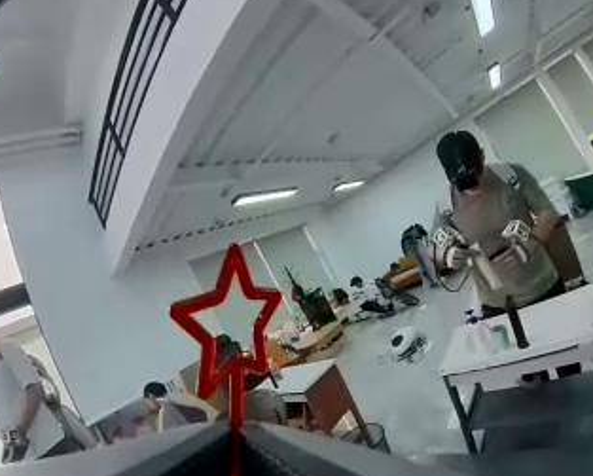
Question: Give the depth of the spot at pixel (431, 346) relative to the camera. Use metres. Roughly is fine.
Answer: 3.0 m

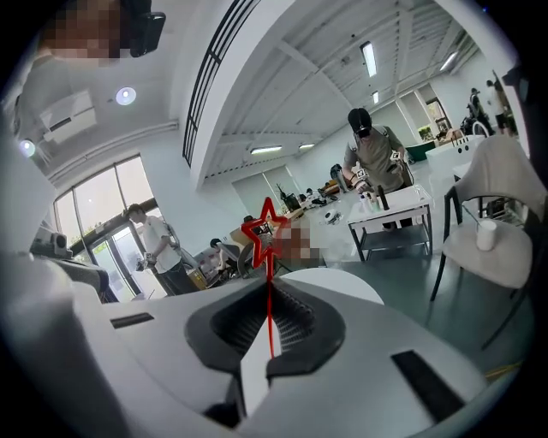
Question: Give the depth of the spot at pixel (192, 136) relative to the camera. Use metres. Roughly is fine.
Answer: 2.5 m

